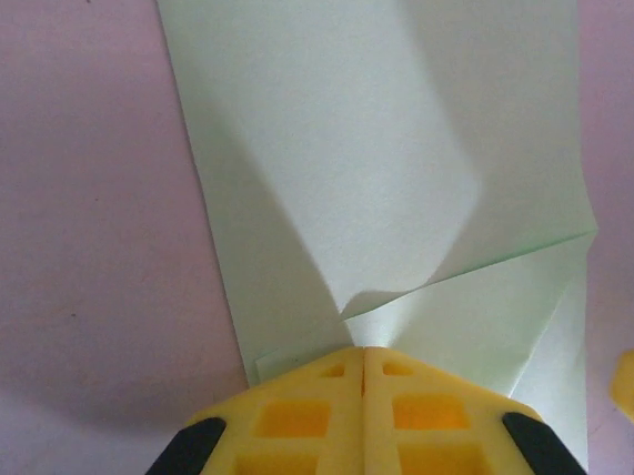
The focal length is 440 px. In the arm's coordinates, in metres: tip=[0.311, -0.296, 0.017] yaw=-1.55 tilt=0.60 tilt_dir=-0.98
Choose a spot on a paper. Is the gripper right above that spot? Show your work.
Paper: at (378, 142)
Going straight down, the gripper lands at: (359, 367)
Offset right in the picture ~ 0.004 m
Offset up in the picture ~ 0.048 m
Picture right, in the arm's axes = (cos(yaw), sin(yaw)) = (cos(-1.55), sin(-1.55)) = (0.021, -1.000)
Picture up, in the arm's axes = (-sin(yaw), cos(yaw)) = (1.000, 0.021)
Move = offset right * picture right + offset up * picture up = 0.004 * (0.021, -1.000) + 0.048 * (1.000, 0.021) = (0.048, -0.003) m
Goal = tip + move = (0.311, -0.296) + (0.048, -0.003) = (0.359, -0.299) m
Length of the move = sqrt(0.048**2 + (-0.003)**2) = 0.048 m
Lined up (within 0.02 m)? 0.048 >= 0.02, so no
